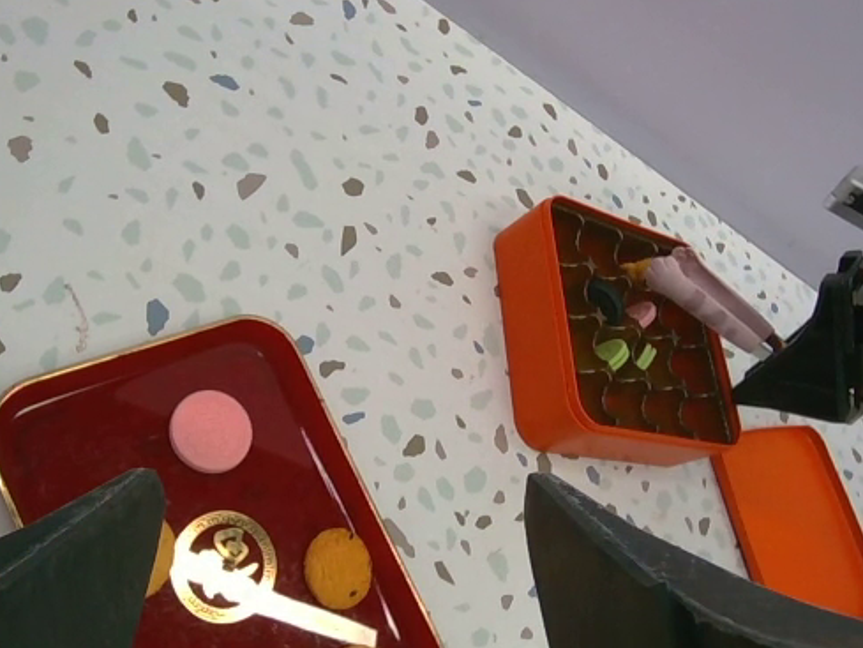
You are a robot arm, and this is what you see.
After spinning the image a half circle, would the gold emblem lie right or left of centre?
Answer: right
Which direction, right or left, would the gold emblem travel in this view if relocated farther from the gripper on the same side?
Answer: left
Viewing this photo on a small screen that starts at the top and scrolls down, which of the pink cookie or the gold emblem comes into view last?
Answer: the gold emblem
